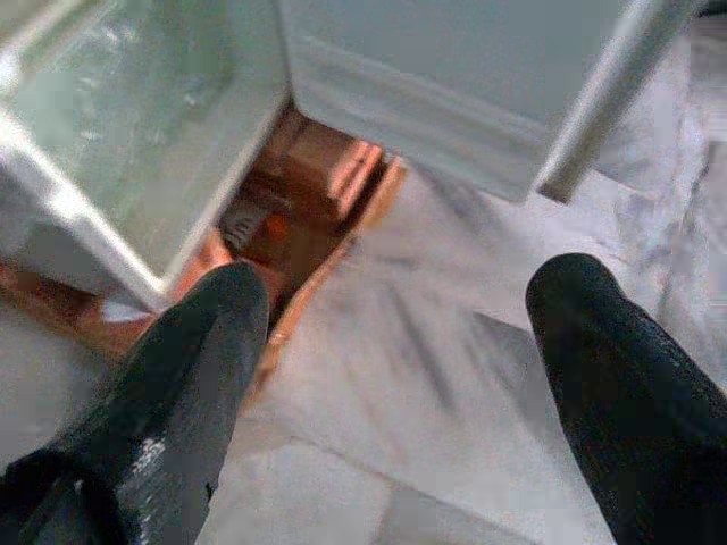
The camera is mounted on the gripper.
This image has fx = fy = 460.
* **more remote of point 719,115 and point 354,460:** point 719,115
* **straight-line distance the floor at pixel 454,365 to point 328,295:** 252 mm
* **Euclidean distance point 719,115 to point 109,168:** 1281 mm
